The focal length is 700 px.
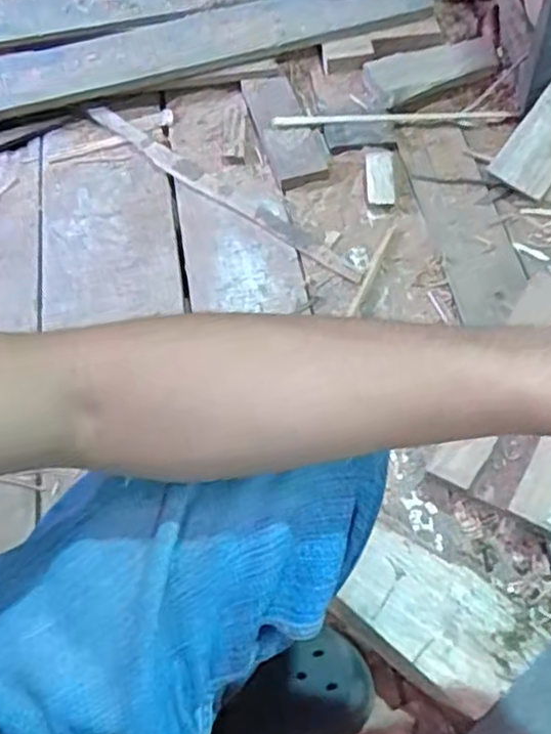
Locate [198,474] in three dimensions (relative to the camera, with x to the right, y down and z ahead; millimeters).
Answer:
(-34, 48, 309)

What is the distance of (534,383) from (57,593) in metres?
0.260

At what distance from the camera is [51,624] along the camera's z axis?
363 millimetres

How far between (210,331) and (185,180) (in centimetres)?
76.5

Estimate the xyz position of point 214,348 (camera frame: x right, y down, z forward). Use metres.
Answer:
(-0.026, -0.008, 0.298)

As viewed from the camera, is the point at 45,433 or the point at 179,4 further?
the point at 179,4

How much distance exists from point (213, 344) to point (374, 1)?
3.313 feet

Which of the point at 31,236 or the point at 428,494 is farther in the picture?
the point at 31,236

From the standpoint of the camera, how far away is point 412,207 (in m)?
0.966

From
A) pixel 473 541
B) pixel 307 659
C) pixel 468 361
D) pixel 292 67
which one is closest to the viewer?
pixel 468 361

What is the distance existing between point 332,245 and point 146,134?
362mm

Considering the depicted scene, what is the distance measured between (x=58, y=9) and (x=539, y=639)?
115.7 centimetres

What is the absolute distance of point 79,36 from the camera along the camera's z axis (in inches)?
45.43

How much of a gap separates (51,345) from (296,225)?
0.697 meters

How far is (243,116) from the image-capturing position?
1.052 m

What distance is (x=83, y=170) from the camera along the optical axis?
1056 mm

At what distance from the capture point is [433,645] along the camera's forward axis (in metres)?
0.592

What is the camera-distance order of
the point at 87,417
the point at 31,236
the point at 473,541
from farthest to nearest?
the point at 31,236 > the point at 473,541 > the point at 87,417

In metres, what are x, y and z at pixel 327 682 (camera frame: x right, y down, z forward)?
(0.046, 0.278, 0.614)

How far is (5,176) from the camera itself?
3.516 feet

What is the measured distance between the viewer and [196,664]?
0.356 metres

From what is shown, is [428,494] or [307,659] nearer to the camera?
[307,659]

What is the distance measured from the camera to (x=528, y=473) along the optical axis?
0.708 m
